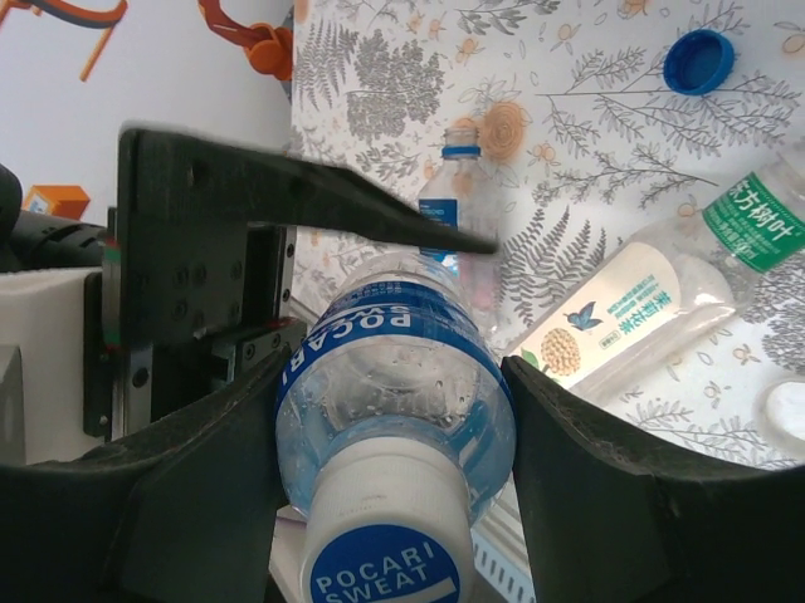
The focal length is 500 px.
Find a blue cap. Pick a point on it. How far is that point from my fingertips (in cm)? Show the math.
Where the fingertips would meet: pixel (399, 363), depth: about 14.9 cm
Blue cap: pixel (698, 60), depth: about 25.8 cm
Forward = object depth - fingertip depth = 25.8 - 14.9 = 10.9 cm
Right of the fingertips: about 15.7 cm
Down from the fingertips: about -14.5 cm
Straight-line distance = sqrt(forward^2 + right^2 + down^2) = sqrt(10.9^2 + 15.7^2 + (-14.5)^2) = 24.0 cm
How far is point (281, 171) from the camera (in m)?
0.144
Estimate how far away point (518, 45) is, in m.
0.353
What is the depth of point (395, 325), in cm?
11.6
